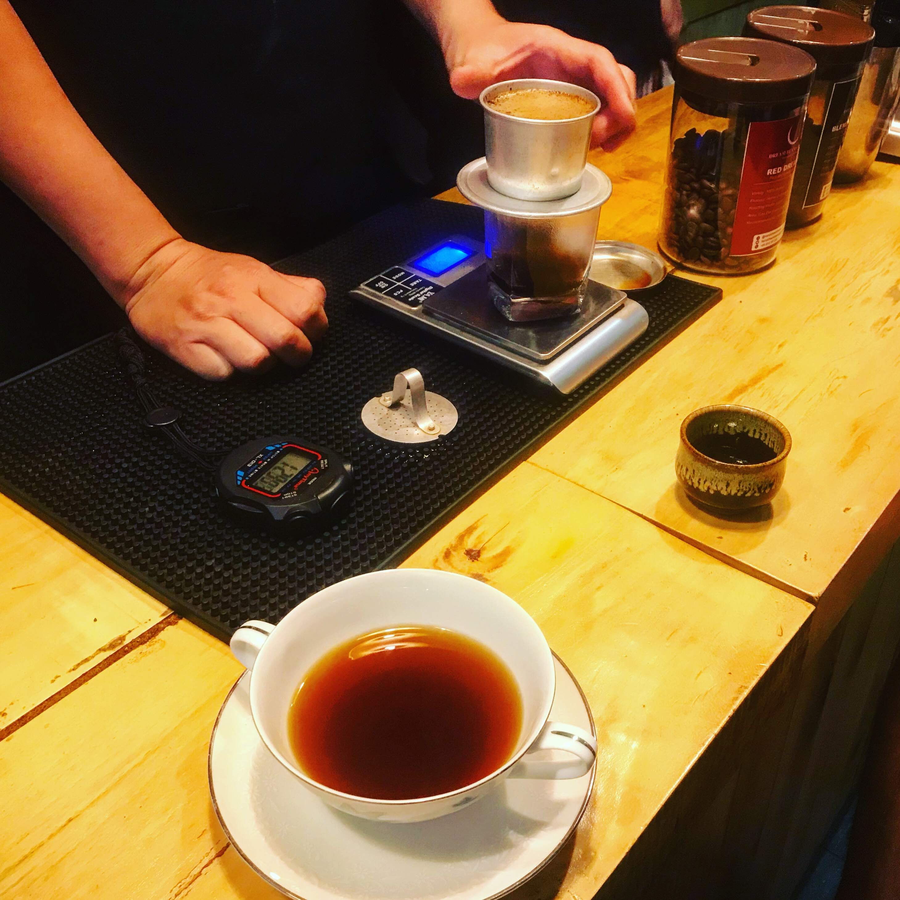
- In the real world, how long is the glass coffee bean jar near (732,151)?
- 15 cm
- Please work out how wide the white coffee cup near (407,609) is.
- 11 cm
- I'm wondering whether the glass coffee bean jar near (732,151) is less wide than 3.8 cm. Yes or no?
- No
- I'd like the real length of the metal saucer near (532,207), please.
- 8 cm
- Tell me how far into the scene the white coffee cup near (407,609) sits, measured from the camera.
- 54 cm
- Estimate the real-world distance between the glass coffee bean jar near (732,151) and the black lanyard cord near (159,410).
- 38 cm
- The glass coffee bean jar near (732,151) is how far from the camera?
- 77 cm
